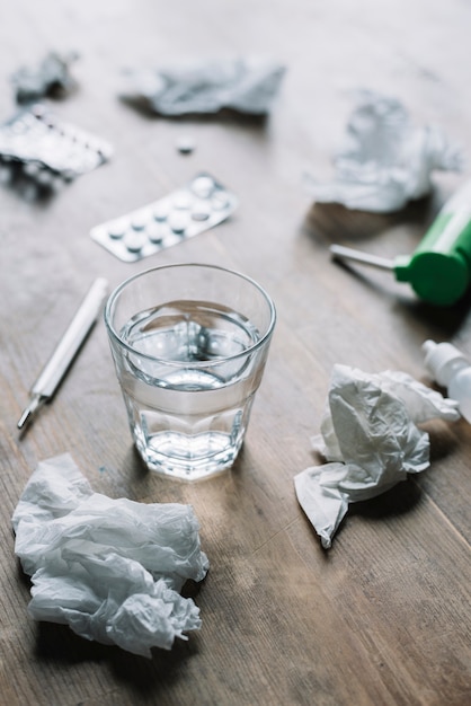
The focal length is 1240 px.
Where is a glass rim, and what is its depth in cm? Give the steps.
Pixel: (171, 362)
Edge pixels: (104, 312), (275, 319)
Size in the image = √((275 − 104)² + (319 − 312)²) = 171 px
True size ≈ 8.2 cm
Depth = focal length × true size ÷ size in the image = 1240 × 8.2 ÷ 171 = 59.5 cm
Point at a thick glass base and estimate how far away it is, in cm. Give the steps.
Pixel: (189, 455)
Edge pixels: (140, 453), (238, 452)
Size in the image = √((238 − 140)² + (453 − 452)²) = 98 px
True size ≈ 4.9 cm
Depth = focal length × true size ÷ size in the image = 1240 × 4.9 ÷ 98 = 62.0 cm
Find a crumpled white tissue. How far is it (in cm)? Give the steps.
Pixel: (107, 559)
Edge pixels: (21, 496), (197, 627)
Size in the image = √((197 − 21)² + (627 − 496)²) = 219 px
True size ≈ 9.9 cm
Depth = focal length × true size ÷ size in the image = 1240 × 9.9 ÷ 219 = 56.1 cm
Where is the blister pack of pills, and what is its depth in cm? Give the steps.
Pixel: (167, 220)
Edge pixels: (104, 246), (231, 193)
Size in the image = √((231 − 104)² + (246 − 193)²) = 138 px
True size ≈ 8.8 cm
Depth = focal length × true size ÷ size in the image = 1240 × 8.8 ÷ 138 = 79.1 cm
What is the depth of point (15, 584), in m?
0.561
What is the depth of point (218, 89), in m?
0.944
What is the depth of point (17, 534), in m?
0.575
